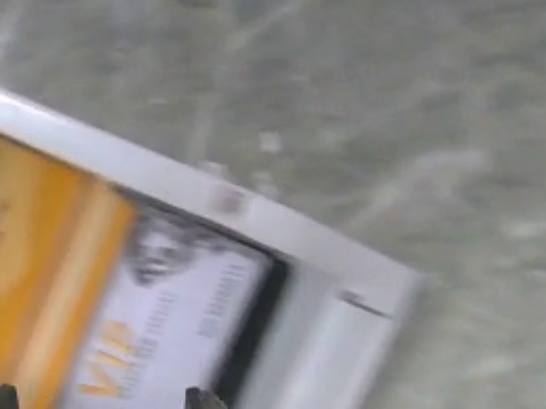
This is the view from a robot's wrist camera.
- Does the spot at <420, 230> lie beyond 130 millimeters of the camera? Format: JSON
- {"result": true}
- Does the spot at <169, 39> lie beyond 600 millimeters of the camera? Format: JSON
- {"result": false}
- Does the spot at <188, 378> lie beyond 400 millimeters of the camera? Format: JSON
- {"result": false}
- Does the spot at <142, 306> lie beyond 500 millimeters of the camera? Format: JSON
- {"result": false}
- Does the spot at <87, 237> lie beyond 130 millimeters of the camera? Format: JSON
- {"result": true}
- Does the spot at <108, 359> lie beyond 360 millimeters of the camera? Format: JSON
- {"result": false}
